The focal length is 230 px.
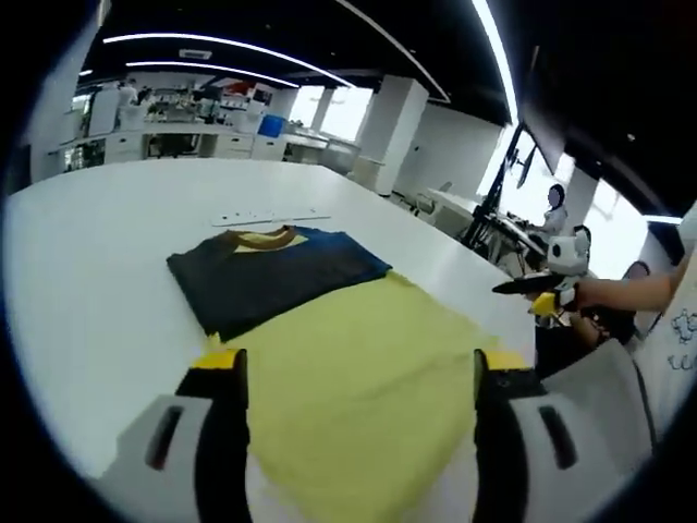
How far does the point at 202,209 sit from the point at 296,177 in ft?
1.624

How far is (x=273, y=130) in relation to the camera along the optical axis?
2234 mm

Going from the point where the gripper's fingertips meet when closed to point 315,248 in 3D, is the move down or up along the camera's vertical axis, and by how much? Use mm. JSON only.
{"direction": "up", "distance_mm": 63}

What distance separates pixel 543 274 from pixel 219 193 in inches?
29.39

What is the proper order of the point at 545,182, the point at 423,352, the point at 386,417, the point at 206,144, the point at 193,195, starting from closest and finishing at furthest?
the point at 386,417 → the point at 423,352 → the point at 193,195 → the point at 206,144 → the point at 545,182

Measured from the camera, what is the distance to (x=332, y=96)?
544.2 centimetres

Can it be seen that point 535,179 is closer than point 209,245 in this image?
No

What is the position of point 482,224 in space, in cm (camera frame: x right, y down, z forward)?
(55.9, -13.8, 92.1)

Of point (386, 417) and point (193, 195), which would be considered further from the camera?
point (193, 195)

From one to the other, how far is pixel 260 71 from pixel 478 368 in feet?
24.764

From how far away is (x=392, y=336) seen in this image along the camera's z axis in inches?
11.31

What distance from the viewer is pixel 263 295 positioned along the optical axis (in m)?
0.263

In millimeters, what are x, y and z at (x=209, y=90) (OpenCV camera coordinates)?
(-3530, -3896, 3492)

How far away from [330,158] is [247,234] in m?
2.589

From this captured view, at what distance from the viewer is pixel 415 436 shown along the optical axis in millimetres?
167

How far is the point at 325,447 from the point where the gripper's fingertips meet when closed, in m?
0.112

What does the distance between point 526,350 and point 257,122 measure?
2.725 meters

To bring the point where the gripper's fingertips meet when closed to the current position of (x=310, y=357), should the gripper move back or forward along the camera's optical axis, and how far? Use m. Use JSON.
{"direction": "forward", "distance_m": 0.094}

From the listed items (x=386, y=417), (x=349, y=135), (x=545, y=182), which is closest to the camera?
(x=386, y=417)

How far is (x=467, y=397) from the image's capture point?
0.224 meters

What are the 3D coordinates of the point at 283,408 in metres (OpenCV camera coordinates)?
(-0.065, 0.132, 0.159)

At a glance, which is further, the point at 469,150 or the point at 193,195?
the point at 469,150

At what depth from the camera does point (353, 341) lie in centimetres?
25.8

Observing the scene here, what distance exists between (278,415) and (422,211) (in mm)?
3190

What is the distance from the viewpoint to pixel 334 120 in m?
5.486

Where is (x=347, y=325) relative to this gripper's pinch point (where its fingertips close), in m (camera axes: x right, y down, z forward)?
(-0.011, 0.036, 0.154)

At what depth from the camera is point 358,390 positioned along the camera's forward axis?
0.202 m
